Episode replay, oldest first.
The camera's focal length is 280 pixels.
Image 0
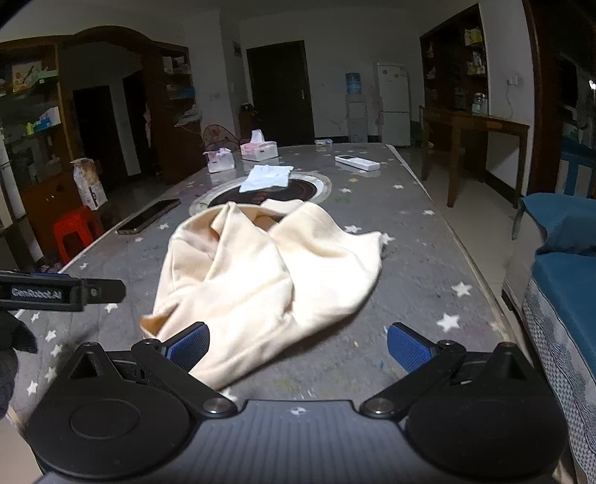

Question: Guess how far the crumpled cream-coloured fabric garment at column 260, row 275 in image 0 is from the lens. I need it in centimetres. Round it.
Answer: 28

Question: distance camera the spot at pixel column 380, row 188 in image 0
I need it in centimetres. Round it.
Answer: 54

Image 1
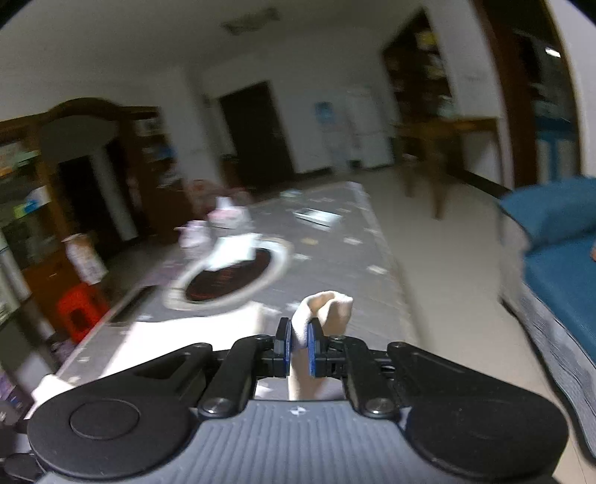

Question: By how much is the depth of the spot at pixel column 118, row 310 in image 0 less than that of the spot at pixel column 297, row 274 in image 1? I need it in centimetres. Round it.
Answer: 23

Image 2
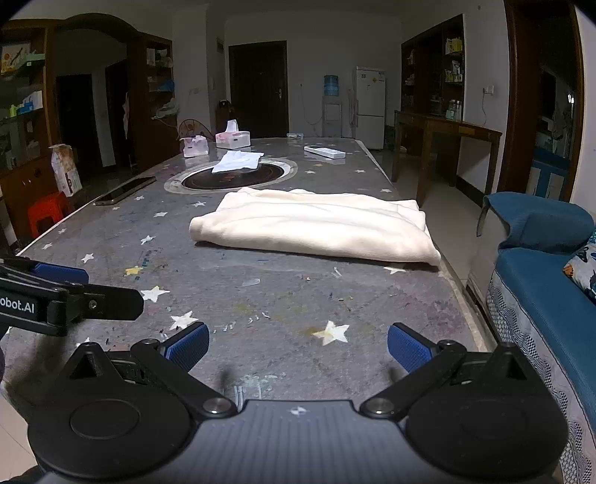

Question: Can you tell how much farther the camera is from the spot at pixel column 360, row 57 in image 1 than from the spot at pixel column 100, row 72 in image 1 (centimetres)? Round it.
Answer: 152

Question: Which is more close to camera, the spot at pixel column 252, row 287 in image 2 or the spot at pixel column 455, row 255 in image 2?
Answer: spot at pixel column 252, row 287 in image 2

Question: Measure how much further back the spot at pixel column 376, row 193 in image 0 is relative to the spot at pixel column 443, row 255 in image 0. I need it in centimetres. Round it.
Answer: 20

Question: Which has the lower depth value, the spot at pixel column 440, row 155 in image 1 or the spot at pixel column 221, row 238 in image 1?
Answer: spot at pixel column 221, row 238 in image 1

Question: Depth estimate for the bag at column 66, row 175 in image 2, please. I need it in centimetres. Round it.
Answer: 156

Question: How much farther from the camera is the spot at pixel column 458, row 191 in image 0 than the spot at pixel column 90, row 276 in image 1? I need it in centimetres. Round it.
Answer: 48

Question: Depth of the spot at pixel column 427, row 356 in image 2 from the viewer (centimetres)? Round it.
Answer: 9

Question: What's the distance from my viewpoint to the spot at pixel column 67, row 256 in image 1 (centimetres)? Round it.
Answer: 178

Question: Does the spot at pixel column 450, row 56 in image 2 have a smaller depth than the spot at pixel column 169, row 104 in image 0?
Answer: Yes

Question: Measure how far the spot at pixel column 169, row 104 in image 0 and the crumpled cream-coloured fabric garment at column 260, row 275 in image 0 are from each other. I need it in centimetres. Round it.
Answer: 398

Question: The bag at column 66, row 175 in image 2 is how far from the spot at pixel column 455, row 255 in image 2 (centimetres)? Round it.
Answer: 293

